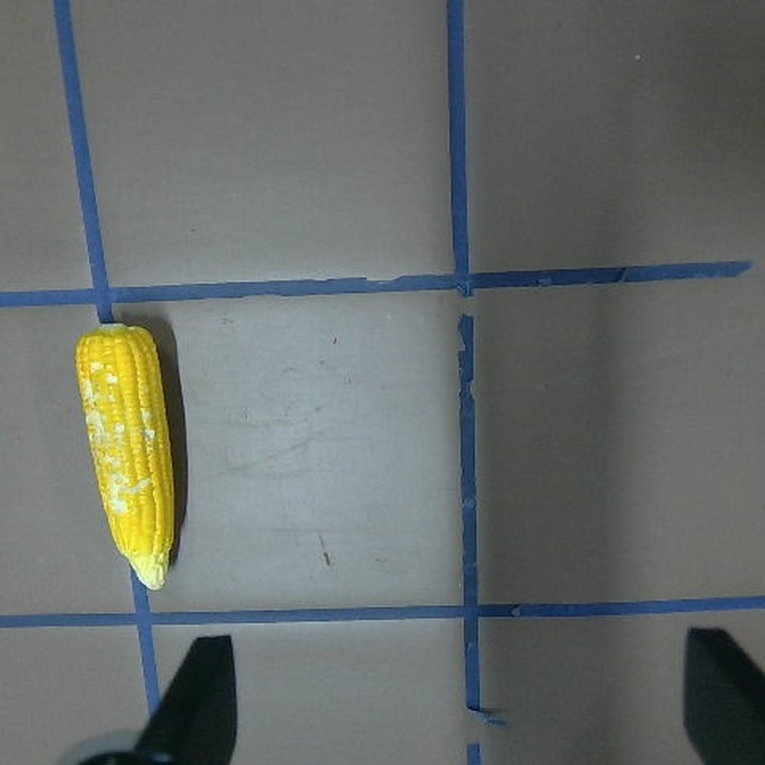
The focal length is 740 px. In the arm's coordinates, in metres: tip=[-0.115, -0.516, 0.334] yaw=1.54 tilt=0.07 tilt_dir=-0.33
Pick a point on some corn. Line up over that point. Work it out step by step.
Corn: at (126, 450)
Going straight down, the gripper lands at: (429, 378)
Gap right in the picture ≈ -0.189 m
Gap up in the picture ≈ -0.034 m
Picture right, in the arm's axes = (cos(yaw), sin(yaw)) = (cos(1.54), sin(1.54)) = (0.031, 1.000)
Picture up, in the arm's axes = (-sin(yaw), cos(yaw)) = (-1.000, 0.031)
Move = gap right × picture right + gap up × picture up = -0.189 × (0.031, 1.000) + (-0.034) × (-1.000, 0.031) = (0.028, -0.190) m
Goal = tip + move = (-0.115, -0.516) + (0.028, -0.190) = (-0.087, -0.706) m
Distance to move = √(0.028² + (-0.190)²) = 0.192 m
Lined up to begin with (within 0.02 m)? 0.192 ≥ 0.02, so no
